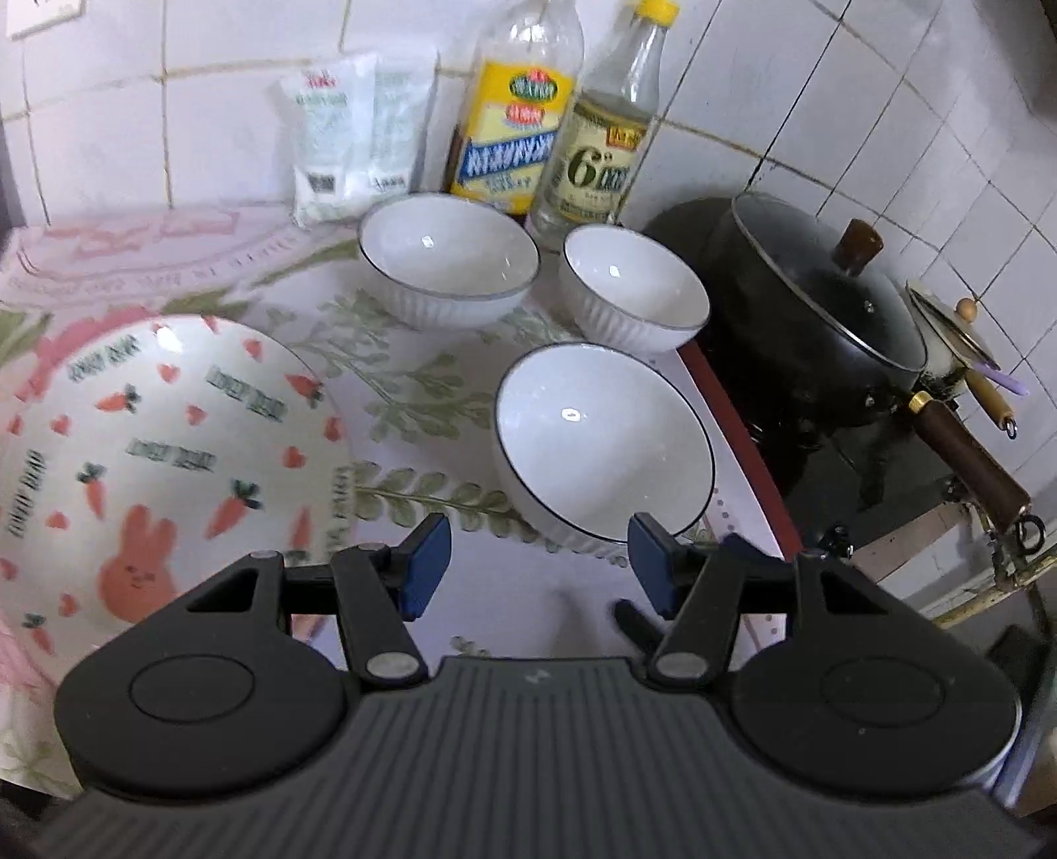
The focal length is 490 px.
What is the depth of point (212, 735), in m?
0.04
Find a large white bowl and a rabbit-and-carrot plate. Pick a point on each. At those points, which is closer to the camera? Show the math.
Large white bowl: at (449, 260), depth ≈ 34.6 cm
Rabbit-and-carrot plate: at (185, 445), depth ≈ 20.5 cm
Comparison: 20.5 < 34.6
Answer: rabbit-and-carrot plate
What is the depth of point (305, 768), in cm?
3.9
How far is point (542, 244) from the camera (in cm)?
44.6
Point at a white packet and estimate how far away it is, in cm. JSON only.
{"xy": [331, 96], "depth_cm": 29.5}
